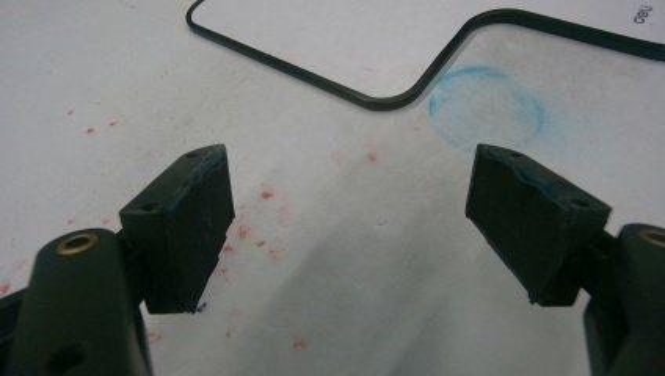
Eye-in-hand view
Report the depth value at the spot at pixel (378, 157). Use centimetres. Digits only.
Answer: 14.0
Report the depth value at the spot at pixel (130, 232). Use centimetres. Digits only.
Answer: 7.2
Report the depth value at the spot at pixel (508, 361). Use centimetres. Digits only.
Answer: 9.8
